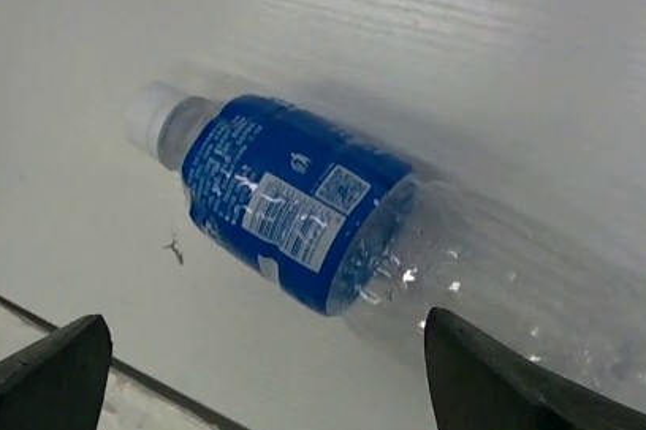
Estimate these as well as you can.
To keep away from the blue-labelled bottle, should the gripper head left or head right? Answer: left
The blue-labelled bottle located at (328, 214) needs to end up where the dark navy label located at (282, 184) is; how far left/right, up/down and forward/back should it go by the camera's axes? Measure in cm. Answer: left 1.5cm / up 1.0cm / forward 0.6cm
